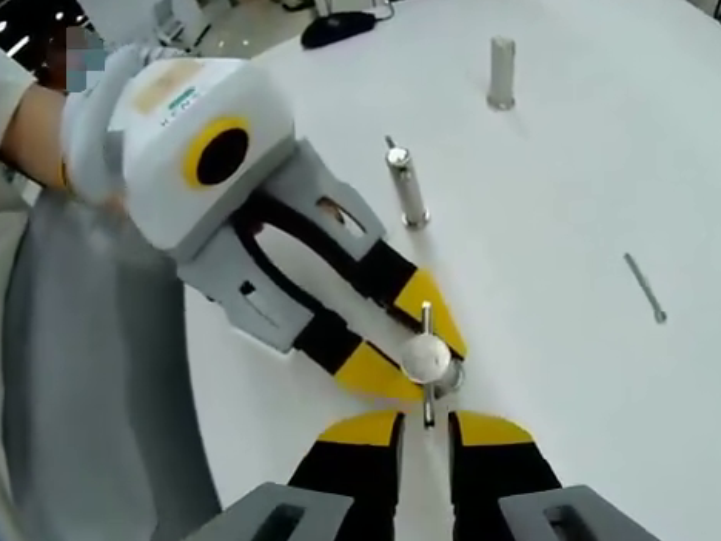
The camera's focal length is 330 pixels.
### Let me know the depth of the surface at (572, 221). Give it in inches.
7.1 inches

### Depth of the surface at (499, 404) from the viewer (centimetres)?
15.4 centimetres

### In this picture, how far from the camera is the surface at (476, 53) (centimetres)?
28.4 centimetres

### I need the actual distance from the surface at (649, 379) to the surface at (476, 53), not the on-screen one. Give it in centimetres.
34.9 centimetres

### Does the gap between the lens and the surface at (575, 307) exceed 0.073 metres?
yes

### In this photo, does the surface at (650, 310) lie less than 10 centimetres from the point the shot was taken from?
no

